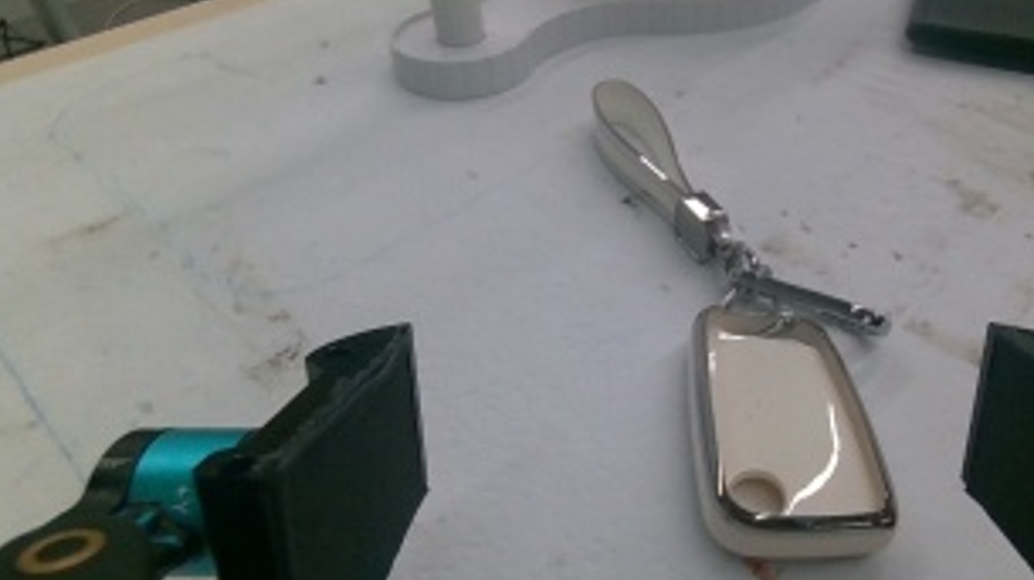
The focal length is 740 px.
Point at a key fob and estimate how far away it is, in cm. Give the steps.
Pixel: (791, 479)
Edges: (692, 436), (868, 425)
Apparent size = √((868 - 692)² + (436 - 425)²) = 176 px
Physical size ≈ 4.0 cm
Distance = focal length · physical size / apparent size = 740 · 4.0 / 176 = 16.8 cm
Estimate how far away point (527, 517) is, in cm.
16.8
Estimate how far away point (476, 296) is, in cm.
21.7
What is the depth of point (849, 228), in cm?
23.8
